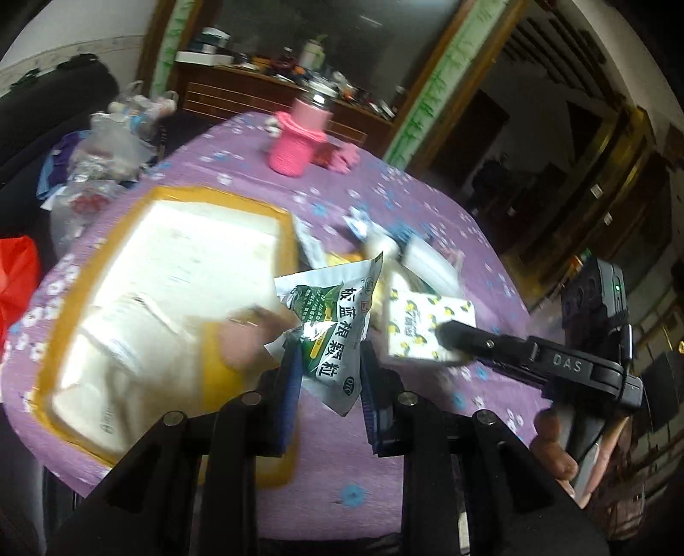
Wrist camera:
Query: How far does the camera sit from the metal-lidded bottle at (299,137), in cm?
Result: Around 41.1 cm.
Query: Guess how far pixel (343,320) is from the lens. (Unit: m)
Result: Depth: 0.122 m.
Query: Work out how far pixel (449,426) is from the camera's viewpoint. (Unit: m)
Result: Its depth is about 0.066 m.
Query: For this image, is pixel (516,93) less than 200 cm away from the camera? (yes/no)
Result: No.
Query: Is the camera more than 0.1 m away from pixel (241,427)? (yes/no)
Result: No.
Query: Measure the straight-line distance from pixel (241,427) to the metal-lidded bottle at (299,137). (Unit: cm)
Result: Somewhere around 45.5 cm.
